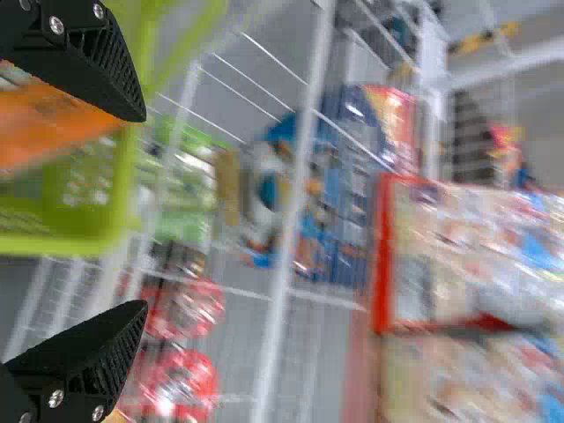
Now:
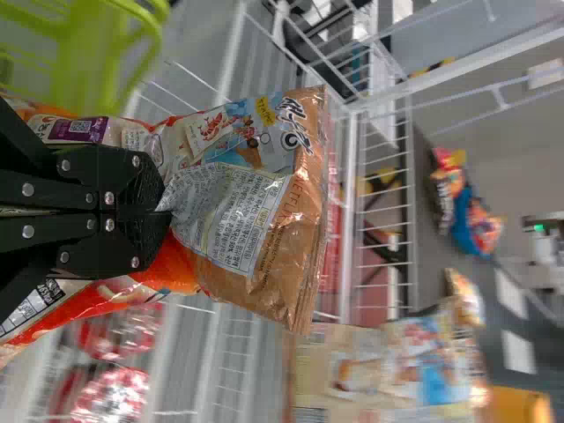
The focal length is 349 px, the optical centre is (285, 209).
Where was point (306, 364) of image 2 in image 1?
[399, 377]
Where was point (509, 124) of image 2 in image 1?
out of view
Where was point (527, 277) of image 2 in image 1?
out of view
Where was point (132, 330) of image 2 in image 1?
[191, 312]
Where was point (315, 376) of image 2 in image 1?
[410, 392]
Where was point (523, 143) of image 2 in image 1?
out of view
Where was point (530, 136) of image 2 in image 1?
out of view
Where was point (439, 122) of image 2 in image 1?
[495, 93]
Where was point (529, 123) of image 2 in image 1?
out of view
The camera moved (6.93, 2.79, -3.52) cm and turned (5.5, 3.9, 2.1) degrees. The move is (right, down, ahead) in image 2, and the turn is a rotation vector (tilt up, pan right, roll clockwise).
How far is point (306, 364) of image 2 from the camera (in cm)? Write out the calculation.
In image 1: (399, 377)
Lens distortion: small
Without the rotation = (399, 377) rotated by (-5.5, -3.9, -2.1) degrees = (385, 412)
Shift in x = 385 − 306 = 79 px
Pixels from centre = 385 − 285 = 100 px
Depth = (focal length × move right − pixels from centre × move ahead) ÷ shift = (349 × 6.93 − 100 × (-3.52)) ÷ 79 = (2418.57 − (-352)) ÷ 79 = 2770.57 ÷ 79 = 35.1 cm
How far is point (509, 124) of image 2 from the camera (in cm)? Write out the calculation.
In image 1: out of view, so can't triangulate
Depth by eye ≈ 156.8 cm
